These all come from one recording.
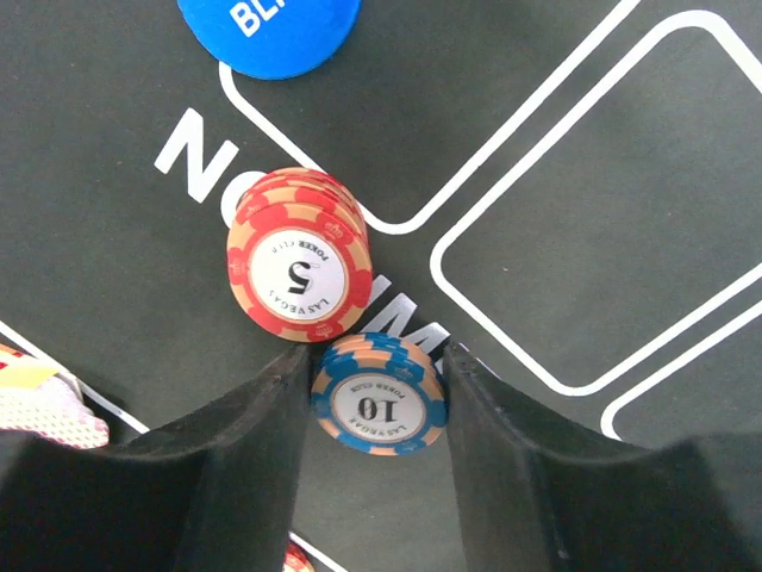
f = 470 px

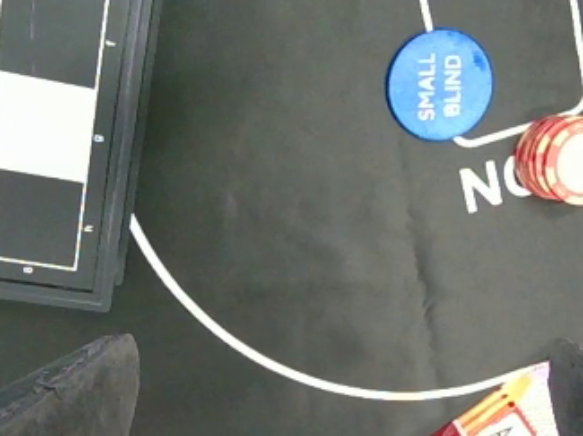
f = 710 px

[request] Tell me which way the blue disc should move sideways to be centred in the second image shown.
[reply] left
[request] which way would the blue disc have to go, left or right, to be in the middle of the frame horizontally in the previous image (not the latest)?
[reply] right
